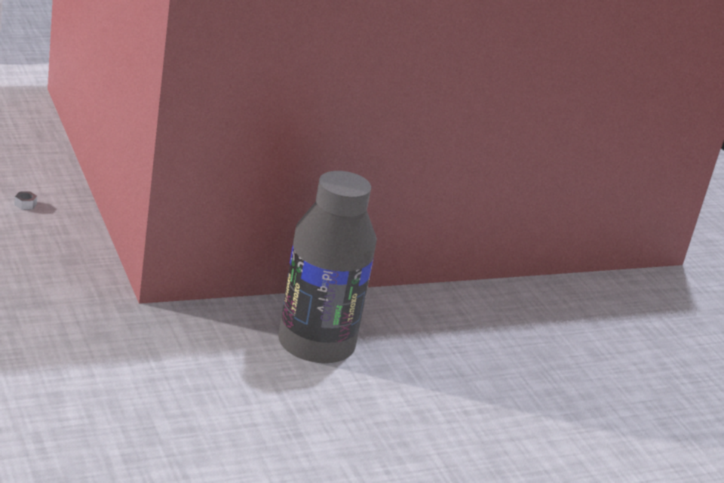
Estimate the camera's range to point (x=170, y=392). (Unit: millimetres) I'd estimate 793 millimetres.
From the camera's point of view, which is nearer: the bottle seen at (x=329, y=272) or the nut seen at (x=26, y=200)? the bottle
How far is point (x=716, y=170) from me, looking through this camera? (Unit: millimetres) Close to 1169 millimetres.
